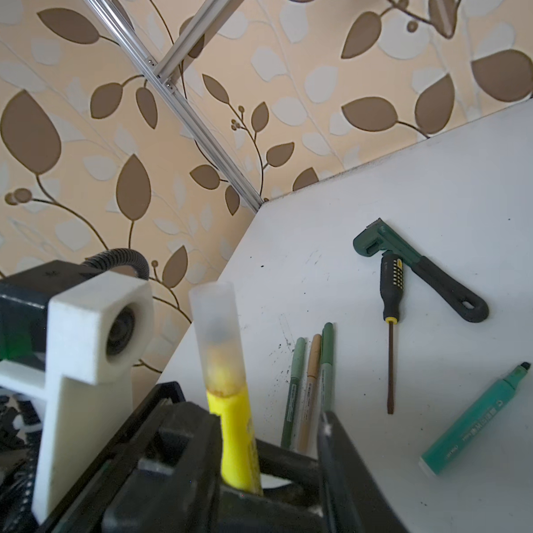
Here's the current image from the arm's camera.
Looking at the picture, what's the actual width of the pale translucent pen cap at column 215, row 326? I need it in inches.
Roughly 0.6 in.
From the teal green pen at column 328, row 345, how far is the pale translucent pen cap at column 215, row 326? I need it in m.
Approximately 0.316 m.
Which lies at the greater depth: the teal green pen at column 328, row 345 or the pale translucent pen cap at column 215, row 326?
It's the teal green pen.
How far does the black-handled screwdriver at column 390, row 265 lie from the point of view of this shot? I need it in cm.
Somewhere near 39.1 cm.
